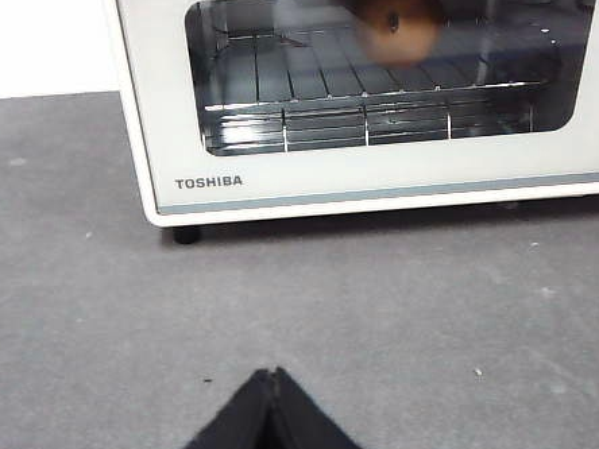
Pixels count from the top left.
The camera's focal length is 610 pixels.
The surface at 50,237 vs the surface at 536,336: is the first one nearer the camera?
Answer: no
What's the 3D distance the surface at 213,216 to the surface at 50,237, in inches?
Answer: 5.6 inches
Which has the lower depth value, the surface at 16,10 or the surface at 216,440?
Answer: the surface at 216,440
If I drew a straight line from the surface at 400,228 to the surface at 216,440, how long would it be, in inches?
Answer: 13.7 inches
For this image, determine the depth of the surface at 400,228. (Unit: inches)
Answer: 16.9 inches
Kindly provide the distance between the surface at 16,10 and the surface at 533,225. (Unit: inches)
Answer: 24.9 inches
